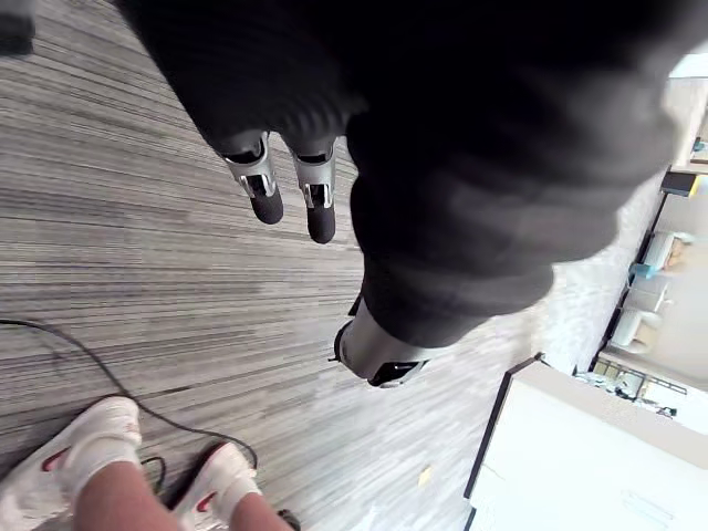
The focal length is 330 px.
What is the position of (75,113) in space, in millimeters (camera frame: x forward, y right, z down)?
(439, -380, -215)

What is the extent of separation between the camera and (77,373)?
543mm

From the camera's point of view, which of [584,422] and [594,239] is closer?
[594,239]

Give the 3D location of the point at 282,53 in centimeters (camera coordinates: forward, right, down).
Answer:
(7.2, -1.7, -4.8)

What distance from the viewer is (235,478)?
2.501ft

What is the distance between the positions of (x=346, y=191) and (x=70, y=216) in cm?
51.6

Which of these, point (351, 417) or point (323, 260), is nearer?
point (323, 260)

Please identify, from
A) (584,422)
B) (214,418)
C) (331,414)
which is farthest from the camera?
(584,422)

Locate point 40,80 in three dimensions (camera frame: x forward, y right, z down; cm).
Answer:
(40.7, -40.1, -24.3)

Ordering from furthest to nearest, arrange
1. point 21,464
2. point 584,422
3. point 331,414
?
point 584,422
point 331,414
point 21,464

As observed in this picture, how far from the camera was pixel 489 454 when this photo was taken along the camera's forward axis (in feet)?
8.316

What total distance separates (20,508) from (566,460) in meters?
2.636

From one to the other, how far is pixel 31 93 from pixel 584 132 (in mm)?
604

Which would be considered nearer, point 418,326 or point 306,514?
point 418,326

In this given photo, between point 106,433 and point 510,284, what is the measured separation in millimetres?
673

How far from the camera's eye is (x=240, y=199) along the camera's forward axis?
0.631m

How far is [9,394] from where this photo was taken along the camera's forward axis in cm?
48.8

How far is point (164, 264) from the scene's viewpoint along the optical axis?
577 millimetres

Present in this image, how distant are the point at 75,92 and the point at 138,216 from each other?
17.6cm

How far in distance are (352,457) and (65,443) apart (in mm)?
962

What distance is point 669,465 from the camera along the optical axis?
1.788 m

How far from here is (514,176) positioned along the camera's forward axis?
58mm

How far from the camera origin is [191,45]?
0.069 metres
